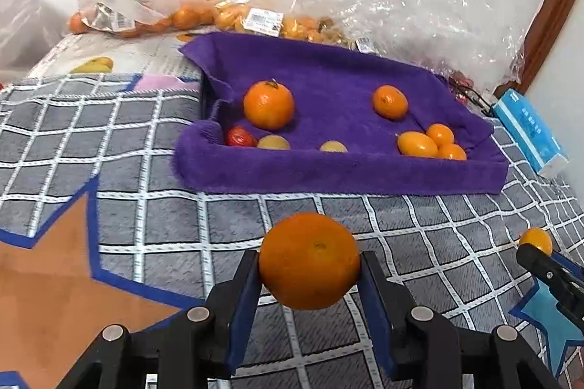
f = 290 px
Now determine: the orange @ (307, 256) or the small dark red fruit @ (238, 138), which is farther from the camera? the small dark red fruit
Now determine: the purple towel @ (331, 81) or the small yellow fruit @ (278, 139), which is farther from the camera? the purple towel
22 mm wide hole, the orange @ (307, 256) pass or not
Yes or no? no
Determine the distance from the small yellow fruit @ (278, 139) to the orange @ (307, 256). 12 cm
